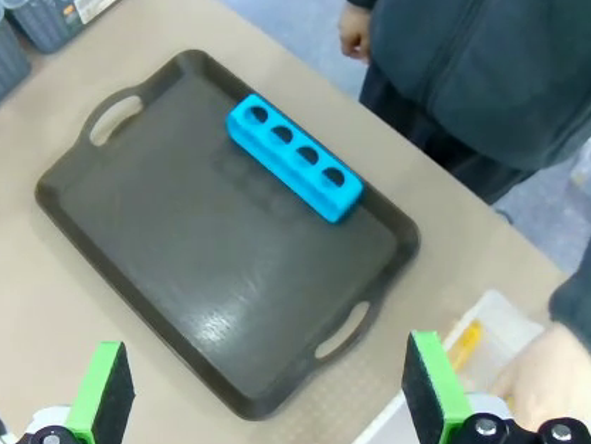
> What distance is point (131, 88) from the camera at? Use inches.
About 24.1 inches.
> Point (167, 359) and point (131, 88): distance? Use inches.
Just about 13.2 inches.
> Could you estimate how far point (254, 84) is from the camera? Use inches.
25.8 inches or so.
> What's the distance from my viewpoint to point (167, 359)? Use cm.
I'd estimate 55.0 centimeters.
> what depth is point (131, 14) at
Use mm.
Close to 688 millimeters.
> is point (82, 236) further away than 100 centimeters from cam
No
